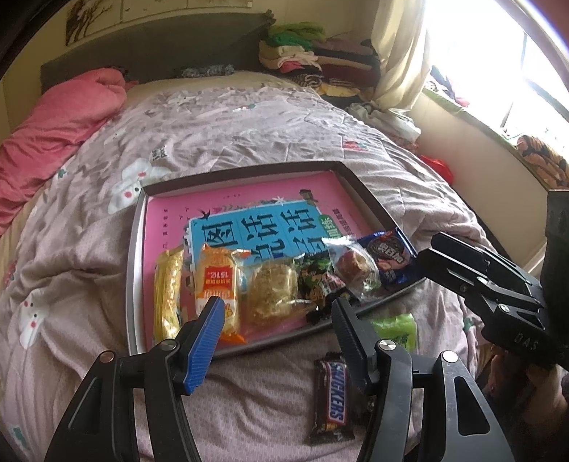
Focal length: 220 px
Measured from the camera, the green pack at x=397, y=330 is 7.5 inches away.
Between the blue Oreo pack at x=389, y=259 and the green pack at x=397, y=330, the distance is 3.0 inches.
The range from the camera to the pink book at x=248, y=212 is 11.1 inches.
Measured from the camera, the farther of the blue Oreo pack at x=389, y=259 and the orange pack at x=216, y=281 is the blue Oreo pack.
The camera depth at point x=337, y=311 is 4.0 inches.
Of the yellow pack at x=167, y=289 and the shallow dark tray at x=136, y=248, the lower depth value goes to the yellow pack.
Given the round cake at x=271, y=292 and point x=285, y=109, the farther one from the lens is point x=285, y=109.
The Euclidean distance from point x=458, y=139 to the yellow pack at x=167, y=289 measures 72.8 inches.
